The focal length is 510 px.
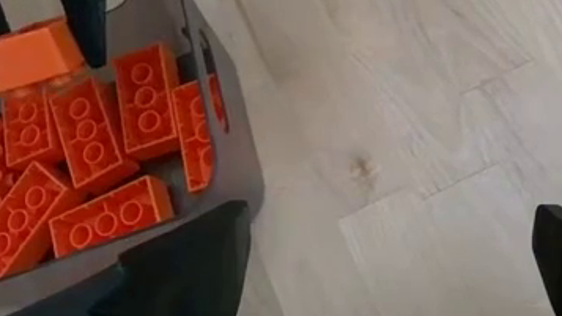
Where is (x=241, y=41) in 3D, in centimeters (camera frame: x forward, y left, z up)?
(33.2, 2.4, 7.5)

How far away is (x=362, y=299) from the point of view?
0.880 ft

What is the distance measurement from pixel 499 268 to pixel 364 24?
161 millimetres

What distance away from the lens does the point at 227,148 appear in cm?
25.4

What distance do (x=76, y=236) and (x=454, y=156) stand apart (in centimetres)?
21.1

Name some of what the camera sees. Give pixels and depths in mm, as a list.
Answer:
- orange blocks (81, 161): 316 mm

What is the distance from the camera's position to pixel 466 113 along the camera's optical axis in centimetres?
27.4

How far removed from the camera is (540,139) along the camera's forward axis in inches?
10.13

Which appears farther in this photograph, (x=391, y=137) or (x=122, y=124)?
(x=122, y=124)

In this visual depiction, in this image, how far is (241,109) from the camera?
306 mm

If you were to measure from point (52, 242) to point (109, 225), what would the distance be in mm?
44

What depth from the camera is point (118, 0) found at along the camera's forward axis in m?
0.371

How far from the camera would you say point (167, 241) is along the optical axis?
0.282ft

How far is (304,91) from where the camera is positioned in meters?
0.309

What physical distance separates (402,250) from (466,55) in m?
0.117

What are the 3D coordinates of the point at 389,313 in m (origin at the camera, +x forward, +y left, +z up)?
(0.262, -0.056, -0.080)

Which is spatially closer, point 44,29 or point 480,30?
point 44,29
